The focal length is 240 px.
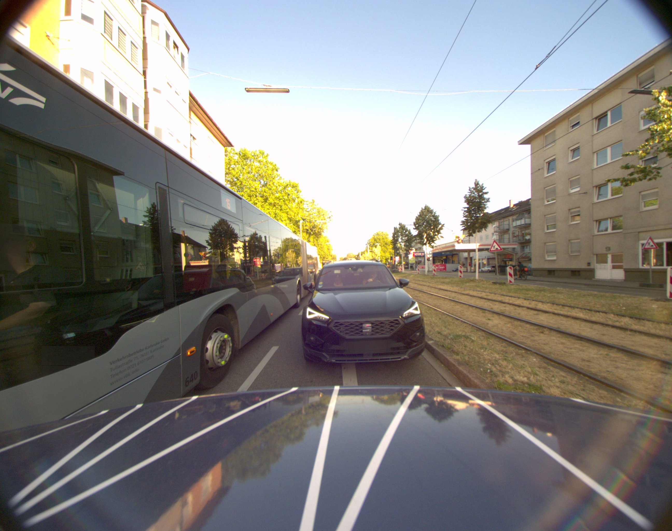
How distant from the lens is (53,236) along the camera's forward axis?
142cm

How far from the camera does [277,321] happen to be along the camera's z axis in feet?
19.5

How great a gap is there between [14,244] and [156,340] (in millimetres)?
1144

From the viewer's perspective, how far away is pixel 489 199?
16.5m

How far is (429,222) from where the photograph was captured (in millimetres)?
26508

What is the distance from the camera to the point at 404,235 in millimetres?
35530

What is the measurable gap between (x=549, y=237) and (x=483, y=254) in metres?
39.2

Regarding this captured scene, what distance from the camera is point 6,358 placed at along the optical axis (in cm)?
143

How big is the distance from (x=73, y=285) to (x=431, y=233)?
93.7 feet

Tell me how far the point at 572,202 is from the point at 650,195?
5.03 metres

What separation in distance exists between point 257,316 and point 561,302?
11.2 meters

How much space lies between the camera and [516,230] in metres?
47.0

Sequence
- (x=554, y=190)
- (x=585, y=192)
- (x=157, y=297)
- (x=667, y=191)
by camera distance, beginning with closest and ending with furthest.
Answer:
(x=157, y=297), (x=667, y=191), (x=585, y=192), (x=554, y=190)

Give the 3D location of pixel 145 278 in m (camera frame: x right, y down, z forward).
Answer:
(-1.63, 0.08, 2.00)

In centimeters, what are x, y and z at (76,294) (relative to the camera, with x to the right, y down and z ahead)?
(-187, 19, 169)

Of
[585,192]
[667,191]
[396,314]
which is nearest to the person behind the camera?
[396,314]

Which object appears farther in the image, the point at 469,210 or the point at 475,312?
the point at 469,210

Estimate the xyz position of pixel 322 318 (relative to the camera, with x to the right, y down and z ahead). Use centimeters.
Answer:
(-21, 68, 324)

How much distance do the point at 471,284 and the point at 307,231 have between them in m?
43.3

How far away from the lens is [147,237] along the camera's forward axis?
2074 mm

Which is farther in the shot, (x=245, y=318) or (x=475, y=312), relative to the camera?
(x=475, y=312)

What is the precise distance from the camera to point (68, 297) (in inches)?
56.4

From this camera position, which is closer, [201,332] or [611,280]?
[201,332]
